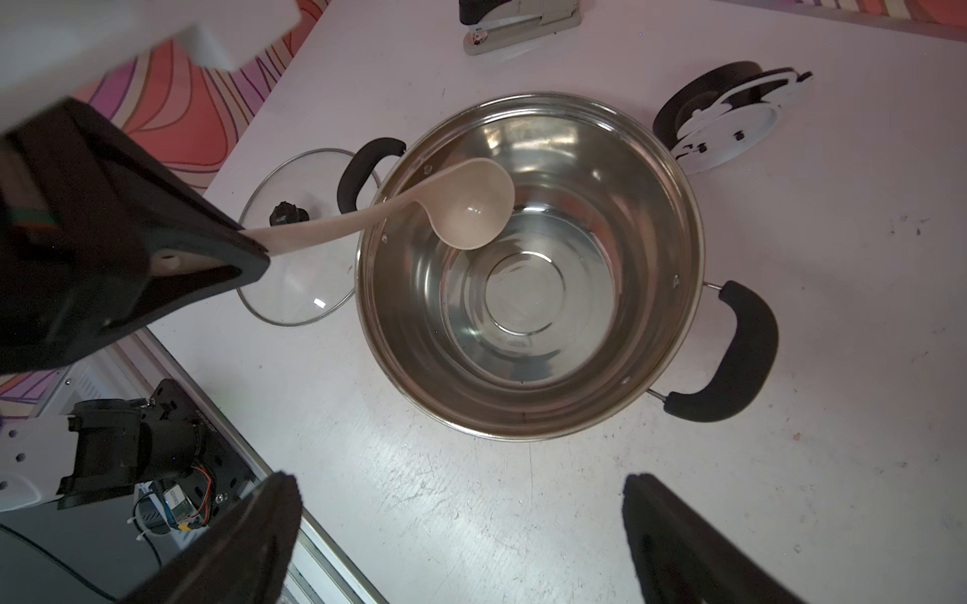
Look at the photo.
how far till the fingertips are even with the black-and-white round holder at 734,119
approximately 25 cm

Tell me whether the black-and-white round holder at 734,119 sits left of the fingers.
no

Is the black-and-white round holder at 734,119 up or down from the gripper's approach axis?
up

